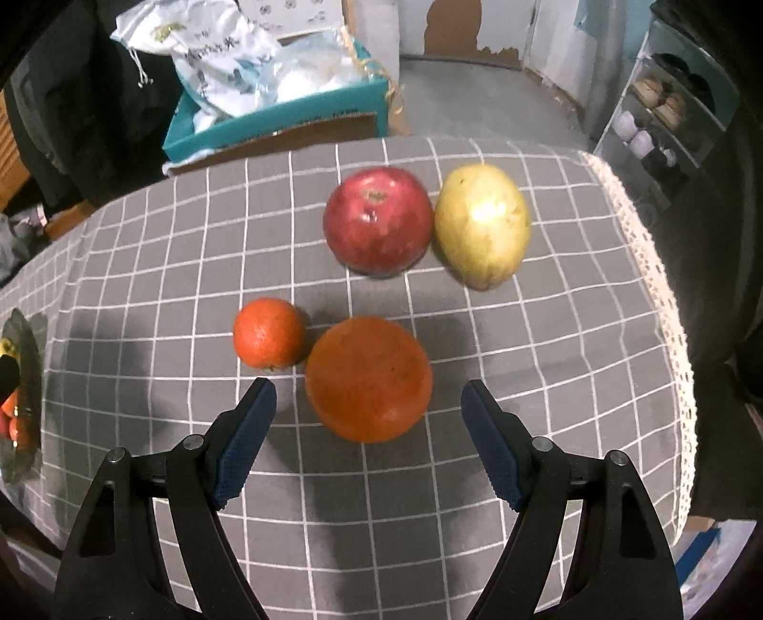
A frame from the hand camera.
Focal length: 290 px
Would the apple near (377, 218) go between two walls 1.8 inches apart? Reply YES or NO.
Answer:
NO.
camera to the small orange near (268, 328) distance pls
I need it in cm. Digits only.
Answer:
15.3
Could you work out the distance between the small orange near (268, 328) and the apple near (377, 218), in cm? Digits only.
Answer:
8.4
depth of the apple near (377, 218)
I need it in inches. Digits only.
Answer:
6.1
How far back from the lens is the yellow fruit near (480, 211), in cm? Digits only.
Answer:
15.2
